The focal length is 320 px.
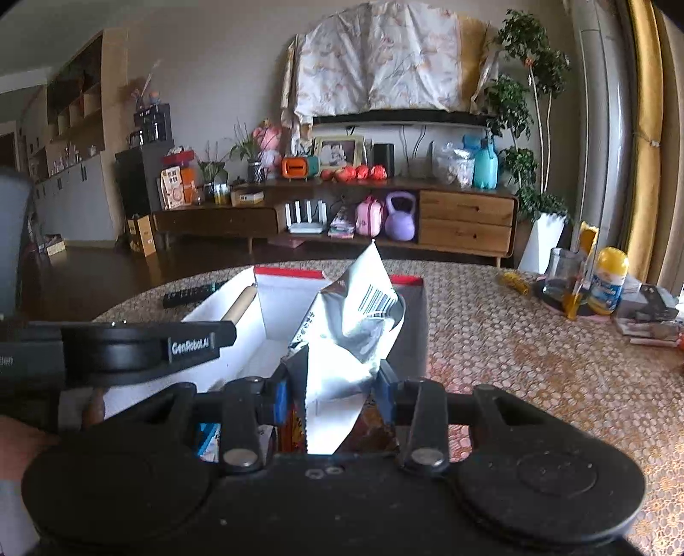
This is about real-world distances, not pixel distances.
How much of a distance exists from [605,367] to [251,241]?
1.958 metres

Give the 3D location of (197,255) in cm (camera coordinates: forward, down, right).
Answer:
(204.5, -24.1, -96.0)

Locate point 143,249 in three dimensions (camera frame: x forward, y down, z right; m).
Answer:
(2.125, -0.322, -1.486)

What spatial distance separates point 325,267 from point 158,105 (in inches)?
94.18

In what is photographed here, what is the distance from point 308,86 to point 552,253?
168.1 cm

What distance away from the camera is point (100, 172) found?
2.149 meters

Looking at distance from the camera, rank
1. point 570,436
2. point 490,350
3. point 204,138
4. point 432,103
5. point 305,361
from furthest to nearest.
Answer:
point 204,138
point 432,103
point 490,350
point 305,361
point 570,436

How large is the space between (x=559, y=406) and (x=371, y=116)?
1.749m

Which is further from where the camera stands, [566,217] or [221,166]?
[221,166]

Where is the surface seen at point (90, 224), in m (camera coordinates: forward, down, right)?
(2.492, -0.677, -2.518)

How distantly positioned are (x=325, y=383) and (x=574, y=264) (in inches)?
18.32

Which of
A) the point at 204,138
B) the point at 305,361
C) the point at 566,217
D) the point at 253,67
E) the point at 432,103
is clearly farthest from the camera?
the point at 204,138

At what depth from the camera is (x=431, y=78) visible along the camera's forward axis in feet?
4.426

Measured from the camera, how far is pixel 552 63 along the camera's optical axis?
96.6cm

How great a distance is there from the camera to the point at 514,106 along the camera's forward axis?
45.92 inches

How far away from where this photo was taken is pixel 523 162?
1339mm

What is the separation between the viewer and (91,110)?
195.9 centimetres

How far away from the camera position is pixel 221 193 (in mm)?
1943

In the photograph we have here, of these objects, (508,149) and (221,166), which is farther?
(221,166)

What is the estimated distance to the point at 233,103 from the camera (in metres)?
1.859

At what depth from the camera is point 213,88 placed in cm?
184.2

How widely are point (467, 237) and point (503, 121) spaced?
2.110ft

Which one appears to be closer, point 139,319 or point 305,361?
point 305,361
